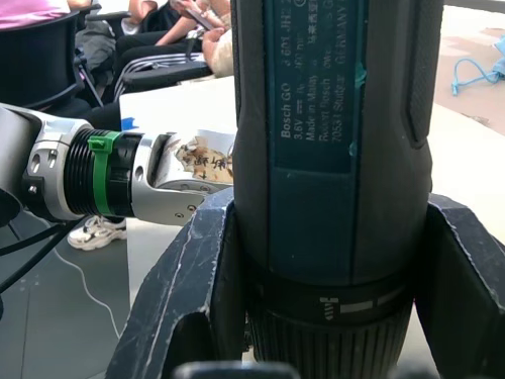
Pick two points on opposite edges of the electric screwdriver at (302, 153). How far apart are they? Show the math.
Actual span ≈ 3.3 cm
Endpoints: (234, 153), (429, 153)
Span in the image = 429 - 234 = 195 px
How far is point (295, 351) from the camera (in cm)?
7.7
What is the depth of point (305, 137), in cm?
6.2
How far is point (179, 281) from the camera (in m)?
0.06
